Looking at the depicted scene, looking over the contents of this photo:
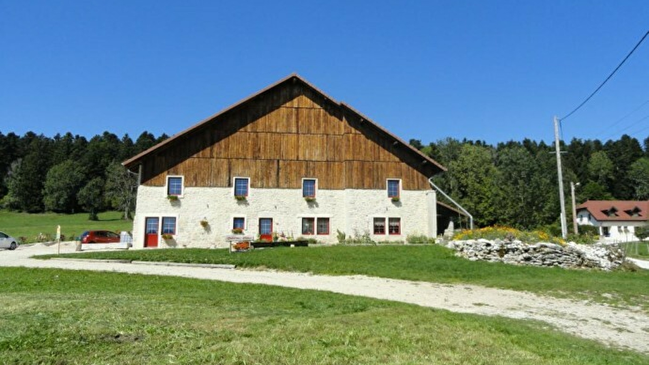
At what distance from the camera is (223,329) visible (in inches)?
243

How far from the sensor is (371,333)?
20.3 ft

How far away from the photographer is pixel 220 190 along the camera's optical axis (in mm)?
30031

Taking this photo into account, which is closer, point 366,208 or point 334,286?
point 334,286

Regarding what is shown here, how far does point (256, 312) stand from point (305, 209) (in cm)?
2306

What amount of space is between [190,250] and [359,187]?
1280 cm

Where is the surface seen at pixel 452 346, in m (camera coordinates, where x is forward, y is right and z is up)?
(5.83, 1.75, -2.23)

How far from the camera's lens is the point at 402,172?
3247 cm

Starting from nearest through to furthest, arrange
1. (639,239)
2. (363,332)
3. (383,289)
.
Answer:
1. (363,332)
2. (383,289)
3. (639,239)

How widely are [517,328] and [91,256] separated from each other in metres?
20.9

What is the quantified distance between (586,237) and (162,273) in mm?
21409

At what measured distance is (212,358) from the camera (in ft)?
16.4

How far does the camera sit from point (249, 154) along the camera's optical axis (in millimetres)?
30750

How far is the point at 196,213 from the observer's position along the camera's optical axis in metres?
29.5

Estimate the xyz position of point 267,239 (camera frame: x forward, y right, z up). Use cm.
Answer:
(2942, -391, -394)

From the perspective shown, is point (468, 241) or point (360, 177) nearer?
point (468, 241)

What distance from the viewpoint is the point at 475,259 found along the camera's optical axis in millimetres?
21328

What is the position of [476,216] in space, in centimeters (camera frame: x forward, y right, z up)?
(6412, 2268, -513)

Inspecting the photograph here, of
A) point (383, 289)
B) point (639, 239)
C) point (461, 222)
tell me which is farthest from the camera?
point (639, 239)

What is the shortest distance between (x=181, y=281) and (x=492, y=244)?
48.2ft

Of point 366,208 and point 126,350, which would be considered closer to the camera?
point 126,350

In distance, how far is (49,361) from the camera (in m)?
4.88

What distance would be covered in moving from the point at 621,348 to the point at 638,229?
66.9 metres
